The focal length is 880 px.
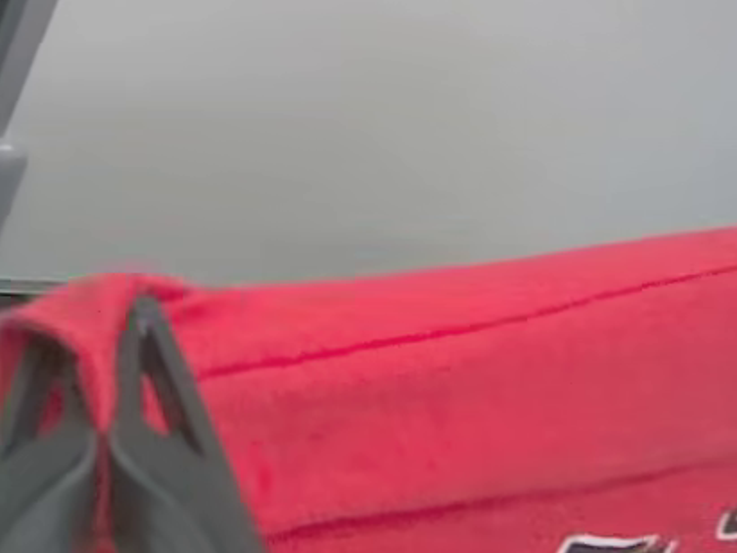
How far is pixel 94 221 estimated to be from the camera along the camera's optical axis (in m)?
0.69

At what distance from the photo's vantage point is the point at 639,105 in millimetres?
843

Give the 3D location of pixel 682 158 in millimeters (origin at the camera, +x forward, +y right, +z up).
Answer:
(945, 288, 114)

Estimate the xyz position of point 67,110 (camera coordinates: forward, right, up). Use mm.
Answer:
(582, -203, 116)

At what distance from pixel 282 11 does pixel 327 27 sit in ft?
0.13

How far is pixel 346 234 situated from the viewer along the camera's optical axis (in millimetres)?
839

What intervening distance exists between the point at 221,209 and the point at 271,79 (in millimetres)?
141

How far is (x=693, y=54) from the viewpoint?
815mm

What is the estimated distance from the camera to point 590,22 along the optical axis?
2.387 ft

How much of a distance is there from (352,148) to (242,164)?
93 millimetres

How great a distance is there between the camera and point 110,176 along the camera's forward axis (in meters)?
0.65

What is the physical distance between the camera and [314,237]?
32.34 inches

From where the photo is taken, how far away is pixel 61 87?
564 mm

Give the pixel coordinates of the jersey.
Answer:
(592, 451)
